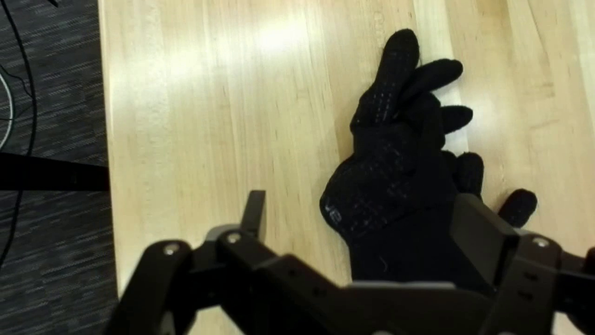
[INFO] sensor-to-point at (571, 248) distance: 0.273 m
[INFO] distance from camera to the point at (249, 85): 0.277 m
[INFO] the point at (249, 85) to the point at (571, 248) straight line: 0.290 m
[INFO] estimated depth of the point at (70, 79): 1.237 m
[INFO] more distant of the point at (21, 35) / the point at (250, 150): The point at (21, 35)
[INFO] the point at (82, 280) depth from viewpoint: 1.194 m
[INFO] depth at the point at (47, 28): 1.252 m
